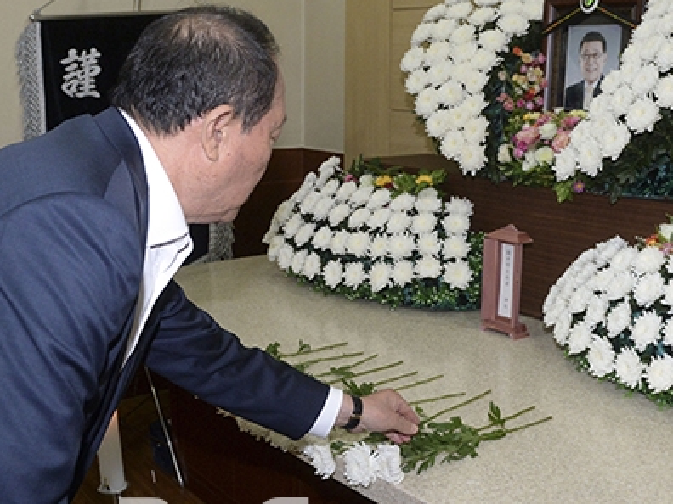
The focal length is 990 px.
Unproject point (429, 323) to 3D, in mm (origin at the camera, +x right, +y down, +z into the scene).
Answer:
(252, 194, 2691)

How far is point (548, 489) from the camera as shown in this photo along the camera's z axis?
1.69 metres

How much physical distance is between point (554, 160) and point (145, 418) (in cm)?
220

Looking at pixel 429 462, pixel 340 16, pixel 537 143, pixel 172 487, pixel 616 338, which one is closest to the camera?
pixel 429 462

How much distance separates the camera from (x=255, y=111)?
4.24ft

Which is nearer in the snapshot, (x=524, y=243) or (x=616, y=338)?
(x=616, y=338)

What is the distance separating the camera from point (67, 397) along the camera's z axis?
1078 millimetres

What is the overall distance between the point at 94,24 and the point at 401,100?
1175 mm

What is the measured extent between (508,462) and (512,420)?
0.20m

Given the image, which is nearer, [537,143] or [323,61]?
[537,143]

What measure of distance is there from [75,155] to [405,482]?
2.93 ft

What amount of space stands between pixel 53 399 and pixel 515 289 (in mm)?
1664

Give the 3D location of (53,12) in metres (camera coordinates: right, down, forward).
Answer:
(-1.10, -0.93, 3.81)

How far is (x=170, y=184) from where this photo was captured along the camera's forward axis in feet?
4.20

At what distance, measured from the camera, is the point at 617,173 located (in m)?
2.35

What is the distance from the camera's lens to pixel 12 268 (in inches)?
41.7

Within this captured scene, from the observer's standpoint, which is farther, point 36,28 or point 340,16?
point 340,16

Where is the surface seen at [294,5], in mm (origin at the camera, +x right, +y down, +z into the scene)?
(-186, -1097, 4401)

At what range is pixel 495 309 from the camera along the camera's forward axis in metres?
2.60

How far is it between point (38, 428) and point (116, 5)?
3188 millimetres

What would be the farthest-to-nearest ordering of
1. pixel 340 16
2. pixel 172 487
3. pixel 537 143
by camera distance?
pixel 340 16 > pixel 172 487 > pixel 537 143

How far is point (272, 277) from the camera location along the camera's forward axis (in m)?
3.23

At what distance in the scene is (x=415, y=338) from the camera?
2.55 m
